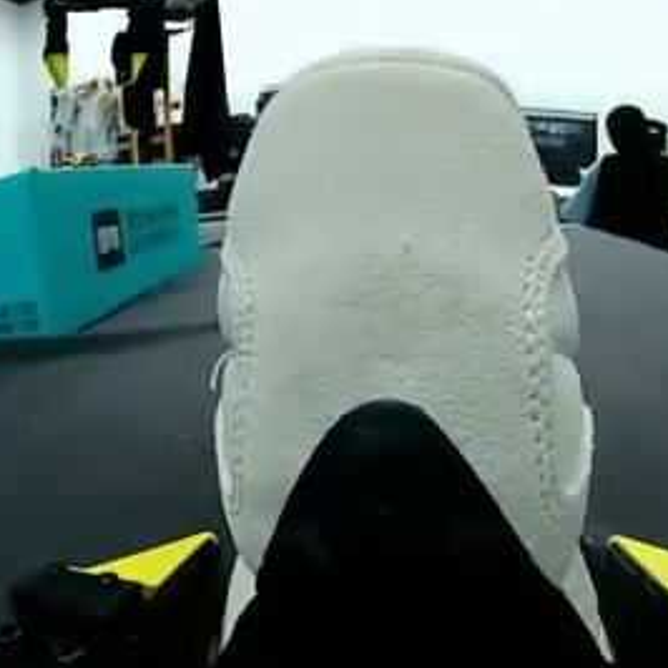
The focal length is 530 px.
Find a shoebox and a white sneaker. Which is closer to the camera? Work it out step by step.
Shoebox: pixel (36, 252), depth ≈ 32.5 cm
White sneaker: pixel (395, 244), depth ≈ 7.1 cm
Compare the depths: 7.1 < 32.5
Closer to the camera: white sneaker
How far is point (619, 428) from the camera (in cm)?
21.0
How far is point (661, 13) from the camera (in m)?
2.764
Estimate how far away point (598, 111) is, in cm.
297.7
